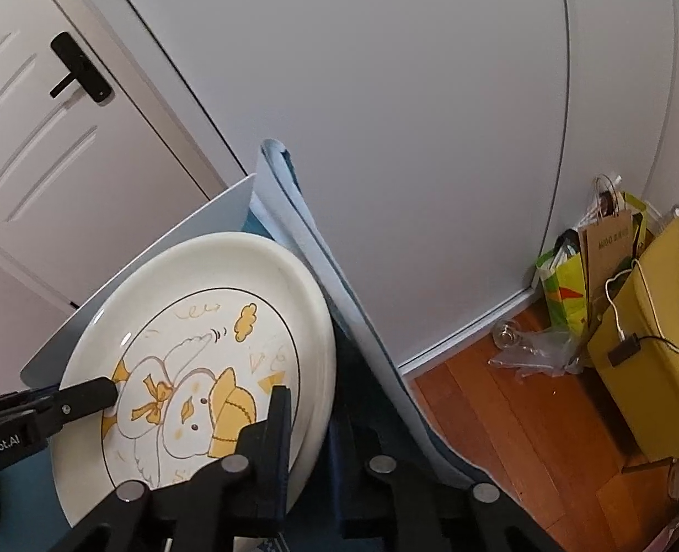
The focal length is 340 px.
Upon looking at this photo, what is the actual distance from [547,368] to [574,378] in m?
0.10

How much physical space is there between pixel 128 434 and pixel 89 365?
0.186ft

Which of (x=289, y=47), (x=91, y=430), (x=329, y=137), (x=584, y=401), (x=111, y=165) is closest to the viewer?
(x=91, y=430)

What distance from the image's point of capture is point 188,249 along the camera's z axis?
0.18 m

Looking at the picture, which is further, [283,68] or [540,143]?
[540,143]

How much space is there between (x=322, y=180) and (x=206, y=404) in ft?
1.11

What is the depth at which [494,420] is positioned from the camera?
732 millimetres

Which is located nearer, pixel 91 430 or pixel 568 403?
pixel 91 430

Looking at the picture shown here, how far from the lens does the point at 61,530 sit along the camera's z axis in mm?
122

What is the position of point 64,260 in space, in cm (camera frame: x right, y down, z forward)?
(-103.7, -9.4, 98.2)

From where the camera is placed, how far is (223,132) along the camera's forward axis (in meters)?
0.33

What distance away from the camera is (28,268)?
2.943 ft

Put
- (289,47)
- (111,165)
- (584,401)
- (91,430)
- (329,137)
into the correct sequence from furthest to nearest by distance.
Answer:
(111,165) → (584,401) → (329,137) → (289,47) → (91,430)

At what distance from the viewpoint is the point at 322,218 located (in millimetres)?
469

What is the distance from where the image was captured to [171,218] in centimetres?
113.7

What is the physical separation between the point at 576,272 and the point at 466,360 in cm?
38.2

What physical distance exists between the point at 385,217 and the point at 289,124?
0.21m

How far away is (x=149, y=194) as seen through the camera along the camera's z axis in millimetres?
1029

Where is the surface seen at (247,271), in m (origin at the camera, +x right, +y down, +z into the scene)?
(-0.047, -0.003, 0.168)

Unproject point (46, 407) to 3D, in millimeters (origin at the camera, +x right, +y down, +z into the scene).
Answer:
(-146, 62, 112)

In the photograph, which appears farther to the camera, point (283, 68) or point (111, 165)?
point (111, 165)

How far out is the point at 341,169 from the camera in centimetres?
42.8

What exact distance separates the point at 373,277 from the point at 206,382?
0.46 meters
